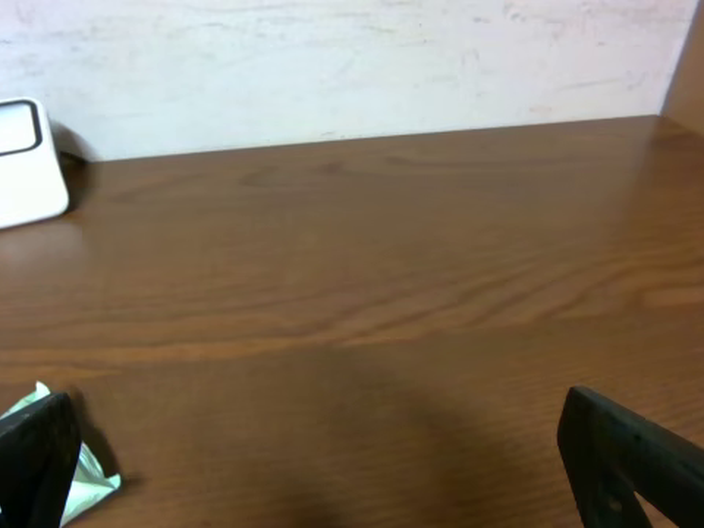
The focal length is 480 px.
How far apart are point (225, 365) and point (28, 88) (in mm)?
415

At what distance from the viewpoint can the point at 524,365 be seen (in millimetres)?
300

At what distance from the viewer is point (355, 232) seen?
0.418 meters

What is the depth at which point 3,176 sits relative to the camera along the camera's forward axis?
40.0 cm

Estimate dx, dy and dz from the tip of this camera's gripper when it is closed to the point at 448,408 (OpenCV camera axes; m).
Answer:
(0.062, 0.047, 0.179)

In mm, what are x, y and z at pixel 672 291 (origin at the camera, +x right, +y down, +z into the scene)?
(229, 19, 359)

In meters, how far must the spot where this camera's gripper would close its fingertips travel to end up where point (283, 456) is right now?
0.168

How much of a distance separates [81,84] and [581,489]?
57.2cm

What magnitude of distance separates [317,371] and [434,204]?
227mm

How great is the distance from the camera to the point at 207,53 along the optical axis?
1.629ft

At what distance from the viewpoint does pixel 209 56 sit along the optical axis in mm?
498

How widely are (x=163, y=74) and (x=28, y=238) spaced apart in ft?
0.733

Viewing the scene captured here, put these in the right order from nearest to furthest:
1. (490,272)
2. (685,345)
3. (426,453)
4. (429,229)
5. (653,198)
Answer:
(426,453) < (685,345) < (490,272) < (429,229) < (653,198)

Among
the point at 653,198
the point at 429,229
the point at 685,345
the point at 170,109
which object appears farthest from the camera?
the point at 170,109

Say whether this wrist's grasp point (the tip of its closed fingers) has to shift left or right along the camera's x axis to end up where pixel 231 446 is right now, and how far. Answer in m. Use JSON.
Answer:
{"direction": "left", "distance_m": 0.057}

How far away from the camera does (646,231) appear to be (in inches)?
16.65

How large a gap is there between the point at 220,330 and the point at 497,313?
191mm

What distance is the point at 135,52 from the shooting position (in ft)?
1.580

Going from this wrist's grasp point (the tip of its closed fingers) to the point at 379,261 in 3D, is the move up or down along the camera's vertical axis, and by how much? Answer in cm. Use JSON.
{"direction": "up", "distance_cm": 3.6}

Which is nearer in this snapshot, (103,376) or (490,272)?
(103,376)

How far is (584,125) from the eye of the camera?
2.003 feet

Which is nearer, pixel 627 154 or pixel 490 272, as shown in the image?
pixel 490 272

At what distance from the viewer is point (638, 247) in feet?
1.321

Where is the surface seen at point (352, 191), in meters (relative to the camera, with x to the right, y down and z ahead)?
(0.000, -0.072, 0.478)

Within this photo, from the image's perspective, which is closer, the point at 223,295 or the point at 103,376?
the point at 103,376

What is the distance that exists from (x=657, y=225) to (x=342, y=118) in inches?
13.22

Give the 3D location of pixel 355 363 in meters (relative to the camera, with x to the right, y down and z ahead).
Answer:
(0.002, 0.062, 0.299)
